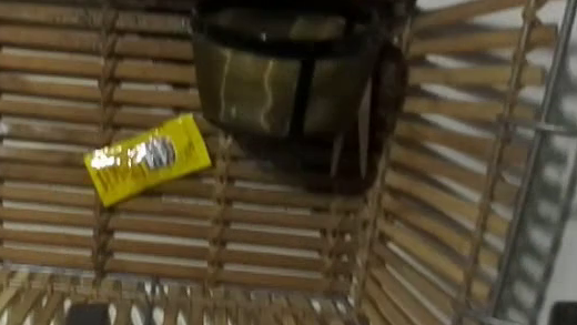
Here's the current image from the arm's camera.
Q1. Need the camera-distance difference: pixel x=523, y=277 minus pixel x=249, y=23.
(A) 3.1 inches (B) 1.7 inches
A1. (A) 3.1 inches

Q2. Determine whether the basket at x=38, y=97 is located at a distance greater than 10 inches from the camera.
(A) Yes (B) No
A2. (A) Yes

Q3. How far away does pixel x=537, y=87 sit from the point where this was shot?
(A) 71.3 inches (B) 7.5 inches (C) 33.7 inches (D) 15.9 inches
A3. (D) 15.9 inches

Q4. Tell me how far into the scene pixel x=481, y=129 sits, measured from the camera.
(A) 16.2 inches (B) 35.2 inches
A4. (A) 16.2 inches

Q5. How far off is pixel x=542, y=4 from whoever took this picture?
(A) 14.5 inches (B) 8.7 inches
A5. (A) 14.5 inches

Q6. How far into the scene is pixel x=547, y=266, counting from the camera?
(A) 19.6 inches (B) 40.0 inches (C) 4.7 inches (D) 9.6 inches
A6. (A) 19.6 inches

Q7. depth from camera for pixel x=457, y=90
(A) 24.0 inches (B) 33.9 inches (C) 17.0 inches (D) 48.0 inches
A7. (C) 17.0 inches

